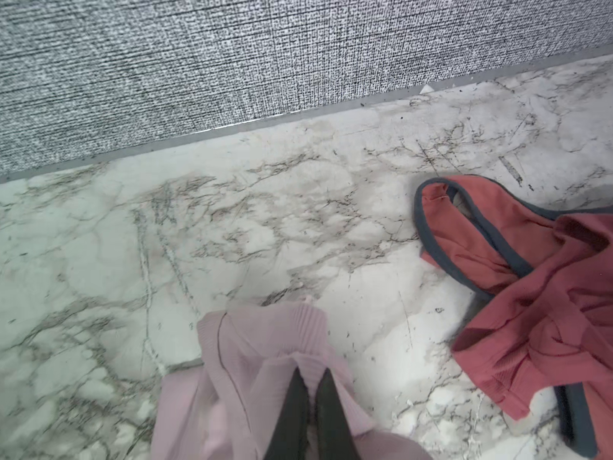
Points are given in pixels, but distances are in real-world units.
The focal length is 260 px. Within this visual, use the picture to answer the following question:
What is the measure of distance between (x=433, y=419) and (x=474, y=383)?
0.050 metres

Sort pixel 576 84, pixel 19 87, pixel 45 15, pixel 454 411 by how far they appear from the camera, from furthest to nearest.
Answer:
pixel 576 84
pixel 19 87
pixel 45 15
pixel 454 411

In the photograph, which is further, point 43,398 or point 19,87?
point 19,87

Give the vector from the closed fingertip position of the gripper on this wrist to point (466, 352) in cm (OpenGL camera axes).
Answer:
(14.6, -5.2, -13.8)

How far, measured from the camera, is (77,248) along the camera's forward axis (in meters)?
0.309

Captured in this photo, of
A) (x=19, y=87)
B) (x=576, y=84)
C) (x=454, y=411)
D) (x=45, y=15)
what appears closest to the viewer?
(x=454, y=411)

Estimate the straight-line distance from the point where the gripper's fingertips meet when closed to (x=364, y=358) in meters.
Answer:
0.182

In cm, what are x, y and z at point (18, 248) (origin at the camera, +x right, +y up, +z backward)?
(-34.6, -2.1, -31.2)

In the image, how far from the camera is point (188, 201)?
0.328 metres

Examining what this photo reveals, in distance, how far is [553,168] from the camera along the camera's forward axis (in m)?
0.328

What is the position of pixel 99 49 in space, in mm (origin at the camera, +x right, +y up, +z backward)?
(-230, 187, -292)

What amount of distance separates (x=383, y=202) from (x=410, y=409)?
0.672ft

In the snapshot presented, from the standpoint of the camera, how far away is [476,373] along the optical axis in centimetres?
22.8

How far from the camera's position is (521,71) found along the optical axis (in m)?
0.396

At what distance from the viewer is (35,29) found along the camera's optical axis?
26.6cm

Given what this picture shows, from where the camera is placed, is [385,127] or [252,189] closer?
[252,189]

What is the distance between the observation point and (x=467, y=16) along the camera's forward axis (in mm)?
352

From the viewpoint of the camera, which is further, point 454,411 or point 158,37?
point 158,37

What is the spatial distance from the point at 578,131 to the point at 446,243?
0.901 feet

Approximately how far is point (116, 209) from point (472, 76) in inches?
21.38

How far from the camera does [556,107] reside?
36.6 cm

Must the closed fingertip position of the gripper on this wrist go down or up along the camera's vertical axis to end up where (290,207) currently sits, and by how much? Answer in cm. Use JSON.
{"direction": "up", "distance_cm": 7.9}

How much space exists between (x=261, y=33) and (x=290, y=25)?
3.5cm

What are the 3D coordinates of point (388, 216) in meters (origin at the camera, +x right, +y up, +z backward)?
(0.100, 0.015, -0.310)

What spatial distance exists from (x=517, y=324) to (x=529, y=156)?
0.720 feet

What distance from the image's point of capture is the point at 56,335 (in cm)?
27.1

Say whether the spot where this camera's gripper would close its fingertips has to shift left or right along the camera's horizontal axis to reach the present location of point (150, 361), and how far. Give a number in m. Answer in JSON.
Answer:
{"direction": "left", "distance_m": 0.158}
